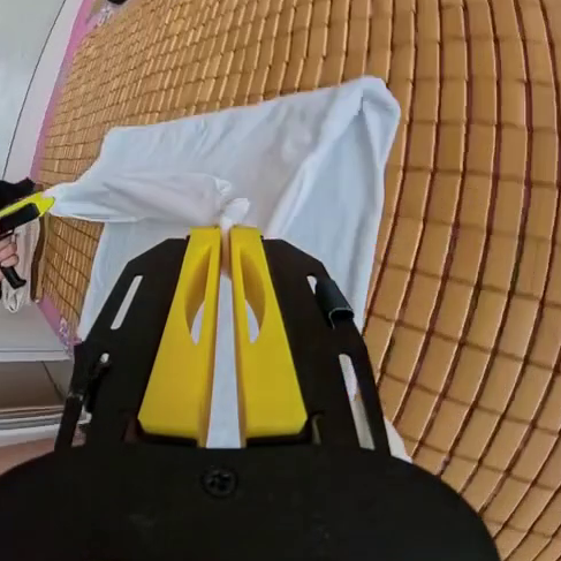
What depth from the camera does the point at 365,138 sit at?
0.23 metres

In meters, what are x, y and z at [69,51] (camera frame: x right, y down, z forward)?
(-0.736, -0.811, 0.792)

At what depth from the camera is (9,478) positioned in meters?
0.04

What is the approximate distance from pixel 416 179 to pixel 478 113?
69 millimetres

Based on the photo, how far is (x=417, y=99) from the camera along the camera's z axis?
0.718 feet

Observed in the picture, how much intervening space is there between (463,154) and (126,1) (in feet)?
3.08

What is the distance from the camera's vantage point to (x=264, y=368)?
73 millimetres

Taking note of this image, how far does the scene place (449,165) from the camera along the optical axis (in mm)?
208

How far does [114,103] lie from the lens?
51.2 centimetres

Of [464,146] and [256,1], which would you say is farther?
[256,1]

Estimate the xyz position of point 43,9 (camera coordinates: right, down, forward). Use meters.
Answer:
(-0.839, -0.978, 0.683)

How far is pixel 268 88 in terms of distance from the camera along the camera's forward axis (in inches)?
11.93

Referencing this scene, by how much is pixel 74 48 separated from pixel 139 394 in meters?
1.28

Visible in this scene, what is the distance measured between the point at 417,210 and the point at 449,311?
0.241 feet

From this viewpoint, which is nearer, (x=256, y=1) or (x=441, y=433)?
(x=441, y=433)

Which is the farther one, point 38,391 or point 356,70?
point 38,391

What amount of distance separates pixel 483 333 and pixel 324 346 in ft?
0.55

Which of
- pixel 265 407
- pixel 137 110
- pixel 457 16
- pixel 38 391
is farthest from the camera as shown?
pixel 38 391

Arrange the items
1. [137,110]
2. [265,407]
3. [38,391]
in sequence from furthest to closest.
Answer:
[38,391], [137,110], [265,407]

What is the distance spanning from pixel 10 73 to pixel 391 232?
1.29m

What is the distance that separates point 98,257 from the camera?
46.3cm

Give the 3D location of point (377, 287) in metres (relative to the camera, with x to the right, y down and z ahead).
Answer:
(0.072, 0.006, 0.237)

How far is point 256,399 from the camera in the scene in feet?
0.22
